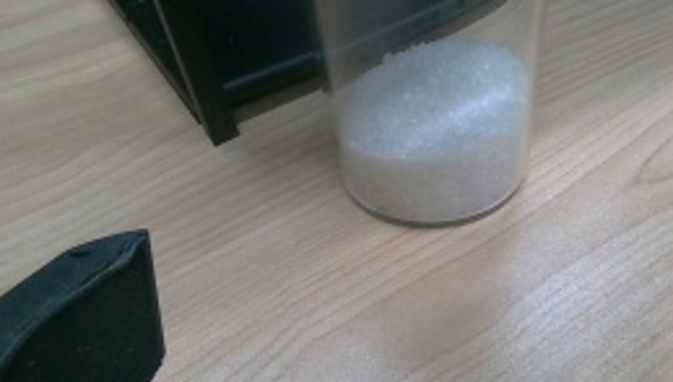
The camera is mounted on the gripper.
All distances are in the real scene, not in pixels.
Input: how far away is point (128, 42) from point (435, 300)
Roughly is fine. Write numbers in words.
Output: Sixteen centimetres
Input: What's the depth of point (385, 100) in this frame? Roughly is fine. Write numbers in words.
Output: Eleven centimetres
Input: From the camera, how far is point (144, 196)? Roughly is fine. Write numbers in words.
Output: Sixteen centimetres
Input: point (313, 276) further than 6.7 centimetres from cam
Output: Yes
